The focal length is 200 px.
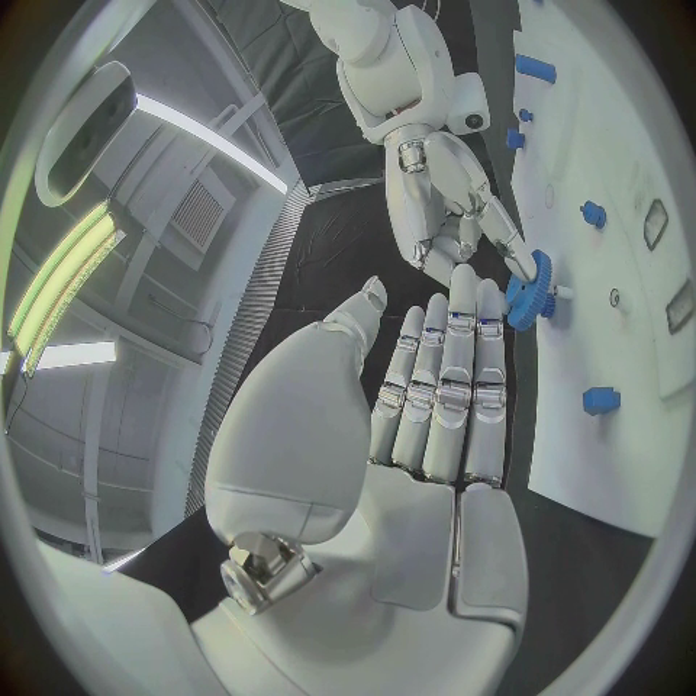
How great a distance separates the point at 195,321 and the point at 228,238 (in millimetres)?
803

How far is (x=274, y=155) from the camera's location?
2.030m

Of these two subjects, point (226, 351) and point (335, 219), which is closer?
point (335, 219)

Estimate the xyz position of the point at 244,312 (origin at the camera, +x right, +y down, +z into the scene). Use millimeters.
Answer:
(-949, -278, 1580)

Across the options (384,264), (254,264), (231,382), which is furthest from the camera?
(254,264)

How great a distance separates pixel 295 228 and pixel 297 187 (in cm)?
58.6

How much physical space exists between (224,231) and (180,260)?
1.788ft

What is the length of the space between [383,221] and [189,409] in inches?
85.80

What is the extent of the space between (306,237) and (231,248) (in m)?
1.149

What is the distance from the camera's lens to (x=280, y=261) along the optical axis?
58.05 inches

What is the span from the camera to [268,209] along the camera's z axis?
1920 millimetres

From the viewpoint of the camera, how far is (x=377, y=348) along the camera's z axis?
2.615ft

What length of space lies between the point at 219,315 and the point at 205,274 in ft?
1.390

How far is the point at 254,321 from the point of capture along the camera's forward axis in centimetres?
145.4

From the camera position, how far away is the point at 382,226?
0.955 meters

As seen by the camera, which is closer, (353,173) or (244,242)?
(353,173)

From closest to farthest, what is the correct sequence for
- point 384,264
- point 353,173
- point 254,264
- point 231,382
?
point 384,264 < point 353,173 < point 231,382 < point 254,264

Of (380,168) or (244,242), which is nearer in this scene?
(380,168)

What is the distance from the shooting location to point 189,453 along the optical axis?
1.489 m

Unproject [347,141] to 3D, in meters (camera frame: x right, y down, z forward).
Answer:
(-0.024, -1.036, 0.946)

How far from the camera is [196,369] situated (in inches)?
64.19

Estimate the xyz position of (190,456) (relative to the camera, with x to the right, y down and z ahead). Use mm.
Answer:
(-1624, 849, 1487)

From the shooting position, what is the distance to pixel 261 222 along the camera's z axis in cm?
190.0
